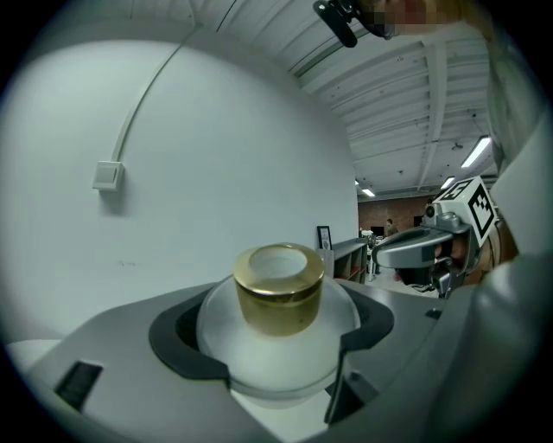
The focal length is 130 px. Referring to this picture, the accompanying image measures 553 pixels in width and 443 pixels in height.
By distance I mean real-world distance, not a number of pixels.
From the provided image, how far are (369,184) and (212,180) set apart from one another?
18.156 ft

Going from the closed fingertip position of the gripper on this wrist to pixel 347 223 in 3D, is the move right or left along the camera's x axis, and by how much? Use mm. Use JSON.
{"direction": "right", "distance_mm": 723}

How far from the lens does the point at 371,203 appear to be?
534.4 cm

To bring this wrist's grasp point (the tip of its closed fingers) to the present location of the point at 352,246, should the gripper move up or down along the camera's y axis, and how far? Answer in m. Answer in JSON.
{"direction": "down", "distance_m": 0.186}

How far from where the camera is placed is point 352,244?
1235 millimetres

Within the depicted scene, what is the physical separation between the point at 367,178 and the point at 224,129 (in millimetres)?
4759

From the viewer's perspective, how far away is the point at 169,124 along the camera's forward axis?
0.332m

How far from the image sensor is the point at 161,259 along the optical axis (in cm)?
33.1

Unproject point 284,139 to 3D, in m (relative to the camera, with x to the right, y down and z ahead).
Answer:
(0.047, -0.489, 0.705)

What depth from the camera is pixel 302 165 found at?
80.2cm

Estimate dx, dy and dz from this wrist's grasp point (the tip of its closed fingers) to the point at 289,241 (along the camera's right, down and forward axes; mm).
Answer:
(63, 57, 589)

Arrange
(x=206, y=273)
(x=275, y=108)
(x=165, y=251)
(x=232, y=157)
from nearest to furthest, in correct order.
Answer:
(x=165, y=251) → (x=206, y=273) → (x=232, y=157) → (x=275, y=108)

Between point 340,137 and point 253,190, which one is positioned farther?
point 340,137

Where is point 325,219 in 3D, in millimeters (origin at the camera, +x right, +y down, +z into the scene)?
(366, -16, 948)

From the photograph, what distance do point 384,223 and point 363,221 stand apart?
96.6cm

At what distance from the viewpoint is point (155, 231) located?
0.326 metres

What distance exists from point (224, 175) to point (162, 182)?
225 mm

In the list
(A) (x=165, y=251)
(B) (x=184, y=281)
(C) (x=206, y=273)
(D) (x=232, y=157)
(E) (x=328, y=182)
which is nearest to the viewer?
(A) (x=165, y=251)

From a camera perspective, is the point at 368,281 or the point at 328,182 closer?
the point at 328,182

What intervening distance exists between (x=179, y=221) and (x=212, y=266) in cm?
19.6

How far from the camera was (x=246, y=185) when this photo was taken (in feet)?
1.786

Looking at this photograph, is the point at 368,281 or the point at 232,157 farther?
the point at 368,281

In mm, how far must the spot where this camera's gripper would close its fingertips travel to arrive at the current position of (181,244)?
424

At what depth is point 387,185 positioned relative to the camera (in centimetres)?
419.0

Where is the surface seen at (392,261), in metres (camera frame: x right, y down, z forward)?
(0.141, 0.049, 0.125)

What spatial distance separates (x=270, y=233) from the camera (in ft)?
2.039

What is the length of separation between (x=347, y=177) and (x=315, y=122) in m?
0.695
